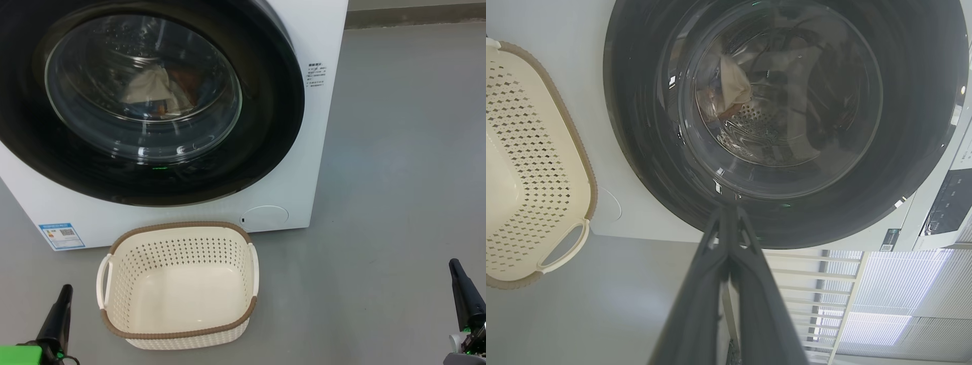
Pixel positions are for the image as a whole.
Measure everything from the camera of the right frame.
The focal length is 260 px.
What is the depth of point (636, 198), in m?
0.513
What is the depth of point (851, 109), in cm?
37.4
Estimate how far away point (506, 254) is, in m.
0.367
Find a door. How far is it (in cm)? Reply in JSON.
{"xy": [651, 157], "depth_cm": 39.4}
